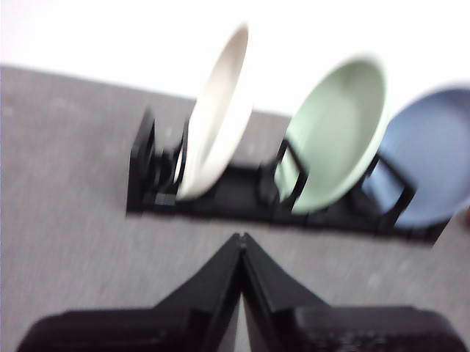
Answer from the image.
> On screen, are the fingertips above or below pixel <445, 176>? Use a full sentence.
The fingertips appear below pixel <445, 176> in the shot.
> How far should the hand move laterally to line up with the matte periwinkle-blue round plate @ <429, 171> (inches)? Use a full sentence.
Centering the tool tip on the matte periwinkle-blue round plate @ <429, 171> calls for a sideways translation of 10.2 inches right.
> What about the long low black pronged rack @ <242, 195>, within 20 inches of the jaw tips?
yes
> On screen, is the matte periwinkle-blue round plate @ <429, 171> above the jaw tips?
Yes.
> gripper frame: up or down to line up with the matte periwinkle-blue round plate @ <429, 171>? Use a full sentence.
In the end effector's frame, the vertical direction toward the matte periwinkle-blue round plate @ <429, 171> is down.
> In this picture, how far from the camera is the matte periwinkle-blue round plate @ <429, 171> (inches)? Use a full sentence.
The z-distance from the camera to the matte periwinkle-blue round plate @ <429, 171> is 18.3 inches.
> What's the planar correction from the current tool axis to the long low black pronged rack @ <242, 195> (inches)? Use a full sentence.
To center the long low black pronged rack @ <242, 195> on the tool axis, the gripper moves 0.1 inches right and 4.4 inches down.
